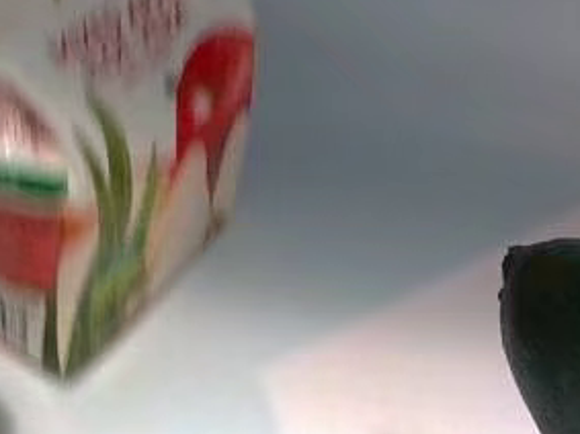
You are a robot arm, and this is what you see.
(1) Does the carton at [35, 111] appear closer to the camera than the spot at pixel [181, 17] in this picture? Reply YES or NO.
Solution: YES
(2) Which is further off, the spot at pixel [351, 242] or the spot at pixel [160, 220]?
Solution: the spot at pixel [351, 242]
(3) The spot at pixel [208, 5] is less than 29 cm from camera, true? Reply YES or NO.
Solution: YES
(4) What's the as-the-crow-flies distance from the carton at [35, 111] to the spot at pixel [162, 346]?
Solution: about 6.1 cm
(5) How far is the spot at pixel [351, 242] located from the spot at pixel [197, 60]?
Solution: about 7.0 cm
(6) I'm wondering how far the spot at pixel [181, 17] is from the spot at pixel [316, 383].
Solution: about 7.7 cm
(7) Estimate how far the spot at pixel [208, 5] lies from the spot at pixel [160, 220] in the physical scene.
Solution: about 4.1 cm
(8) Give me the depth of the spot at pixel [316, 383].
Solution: about 16.9 cm
